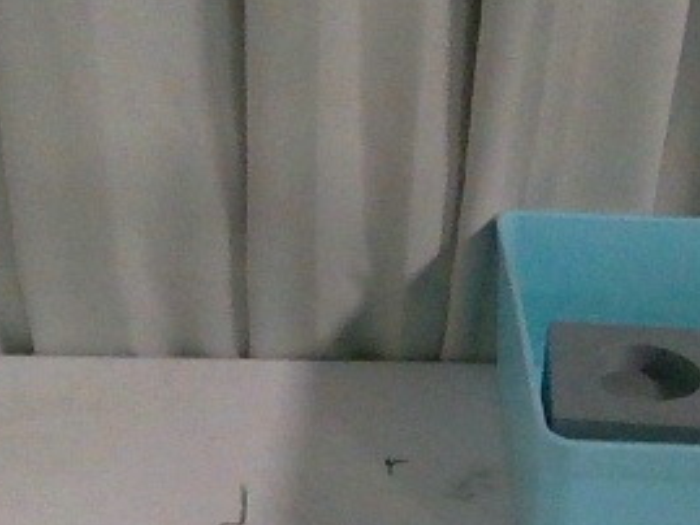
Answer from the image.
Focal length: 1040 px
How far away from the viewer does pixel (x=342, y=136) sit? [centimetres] 57.5cm
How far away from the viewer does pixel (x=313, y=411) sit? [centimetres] 59.8cm
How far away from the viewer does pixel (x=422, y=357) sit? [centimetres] 65.1cm
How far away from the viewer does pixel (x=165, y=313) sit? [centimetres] 63.3cm
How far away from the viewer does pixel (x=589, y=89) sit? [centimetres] 57.1cm
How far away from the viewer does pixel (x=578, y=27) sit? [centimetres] 55.4cm
